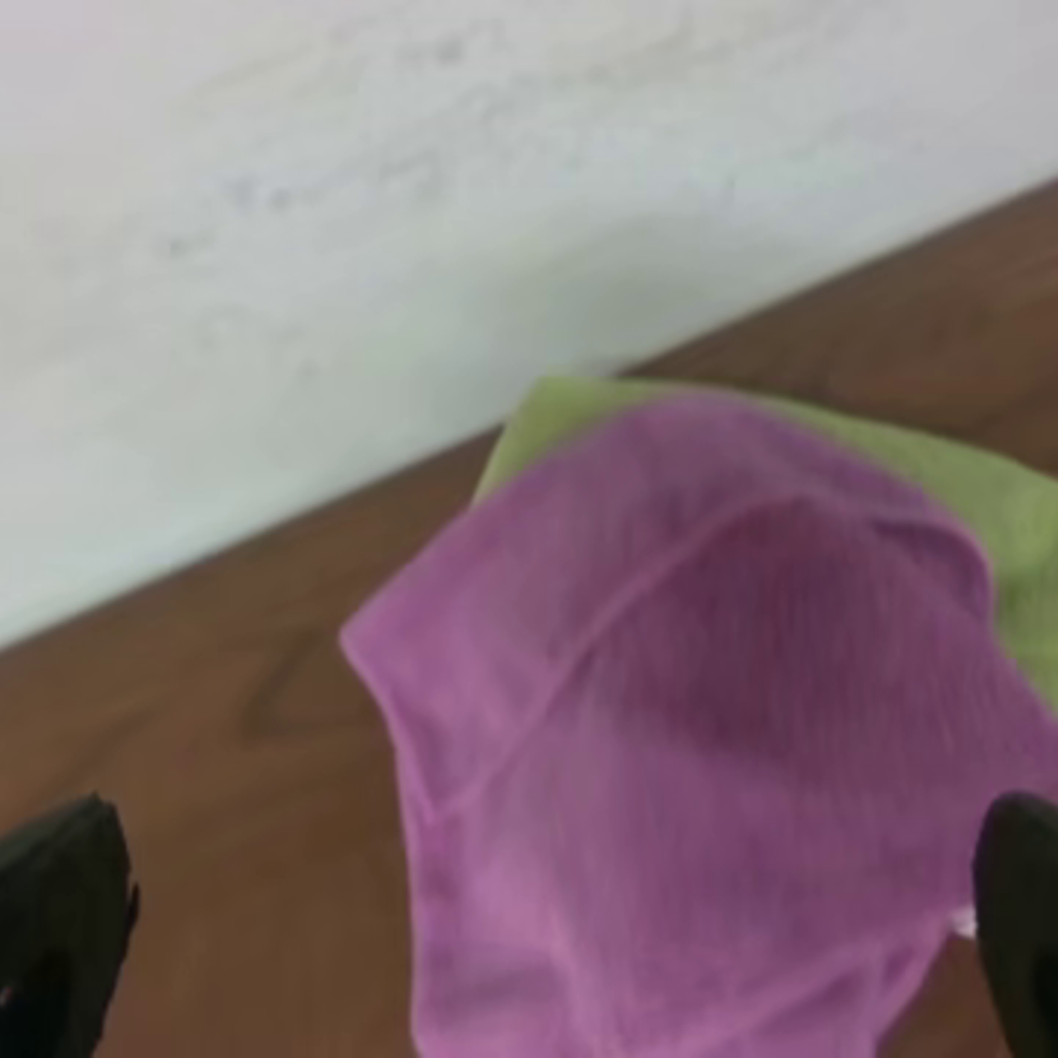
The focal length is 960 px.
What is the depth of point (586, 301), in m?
0.448
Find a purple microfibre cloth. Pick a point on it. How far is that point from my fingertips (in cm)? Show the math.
Where the fingertips would meet: at (535, 875), depth: about 9.5 cm
Purple microfibre cloth: at (718, 721), depth: about 27.0 cm
Ahead = object depth - fingertip depth = 27.0 - 9.5 = 17.5 cm
Right of the fingertips: about 5.1 cm
Down from the fingertips: about 2.1 cm
Total distance = sqrt(ahead^2 + right^2 + down^2) = sqrt(17.5^2 + 5.1^2 + 2.1^2) = 18.3 cm
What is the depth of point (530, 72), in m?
0.363
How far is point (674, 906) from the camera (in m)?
0.266
